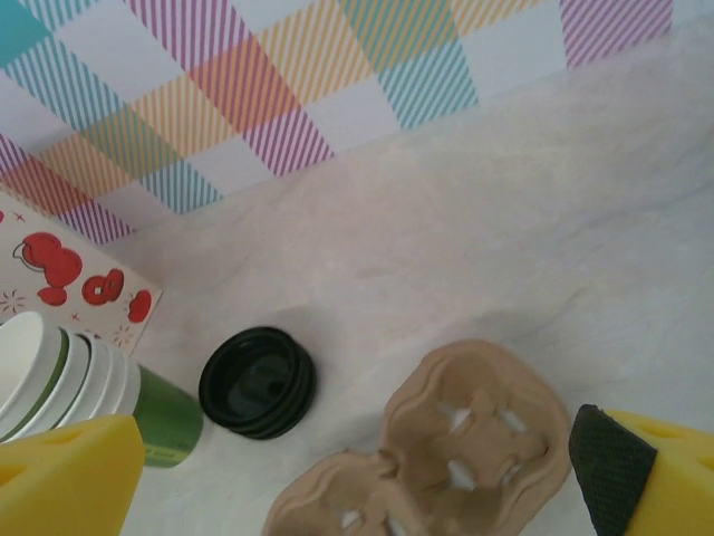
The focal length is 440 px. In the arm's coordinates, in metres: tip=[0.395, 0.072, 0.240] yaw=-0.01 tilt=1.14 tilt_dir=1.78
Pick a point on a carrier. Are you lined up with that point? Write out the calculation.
Carrier: at (446, 447)
Going straight down, the gripper lands at: (513, 524)
Error right in the picture ≈ -0.042 m
Error up in the picture ≈ 0.053 m
Picture right, in the arm's axes = (cos(yaw), sin(yaw)) = (cos(-0.01), sin(-0.01)) = (1.000, -0.010)
Picture up, in the arm's axes = (-sin(yaw), cos(yaw)) = (0.010, 1.000)
Move = error right × picture right + error up × picture up = -0.042 × (1.000, -0.010) + 0.053 × (0.010, 1.000) = (-0.041, 0.053) m
New position = tip + move = (0.395, 0.072) + (-0.041, 0.053) = (0.354, 0.125) m
Distance to move = √((-0.041)² + 0.053²) = 0.067 m
Lined up (within 0.02 m)? 0.067 ≥ 0.02, so no
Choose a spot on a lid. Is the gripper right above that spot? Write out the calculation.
Lid: at (258, 382)
Going straight down, the gripper lands at: (513, 524)
Error right in the picture ≈ -0.192 m
Error up in the picture ≈ 0.120 m
Picture right, in the arm's axes = (cos(yaw), sin(yaw)) = (cos(-0.01), sin(-0.01)) = (1.000, -0.010)
Picture up, in the arm's axes = (-sin(yaw), cos(yaw)) = (0.010, 1.000)
Move = error right × picture right + error up × picture up = -0.192 × (1.000, -0.010) + 0.120 × (0.010, 1.000) = (-0.191, 0.122) m
New position = tip + move = (0.395, 0.072) + (-0.191, 0.122) = (0.204, 0.194) m
Distance to move = √((-0.191)² + 0.122²) = 0.227 m
Lined up (within 0.02 m)? 0.227 ≥ 0.02, so no
